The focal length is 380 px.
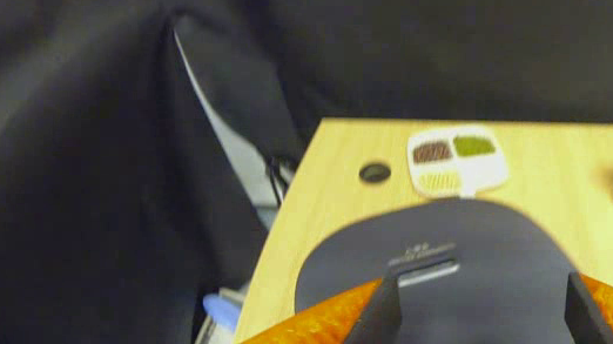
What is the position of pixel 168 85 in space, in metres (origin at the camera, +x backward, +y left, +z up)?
(-0.868, 0.359, 0.216)

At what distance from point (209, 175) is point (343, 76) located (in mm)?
530

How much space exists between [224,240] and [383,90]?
0.748m

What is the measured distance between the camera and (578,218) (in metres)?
0.452

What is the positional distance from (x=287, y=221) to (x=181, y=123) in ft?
1.568

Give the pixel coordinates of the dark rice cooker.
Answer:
(452,328)

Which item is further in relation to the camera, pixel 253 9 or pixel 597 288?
pixel 253 9

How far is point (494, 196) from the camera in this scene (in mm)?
542

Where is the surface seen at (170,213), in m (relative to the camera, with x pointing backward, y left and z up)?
(-0.948, 0.370, -0.124)

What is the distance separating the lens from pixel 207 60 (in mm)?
897

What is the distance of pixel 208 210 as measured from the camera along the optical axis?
3.587 feet

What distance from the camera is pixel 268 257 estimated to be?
586mm

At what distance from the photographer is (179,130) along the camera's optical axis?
93.5 cm

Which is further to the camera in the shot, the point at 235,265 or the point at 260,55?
the point at 235,265

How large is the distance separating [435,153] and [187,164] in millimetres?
657

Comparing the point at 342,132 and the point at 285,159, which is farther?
the point at 285,159

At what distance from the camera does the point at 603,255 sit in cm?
39.3

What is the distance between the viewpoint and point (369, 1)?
1.957 ft
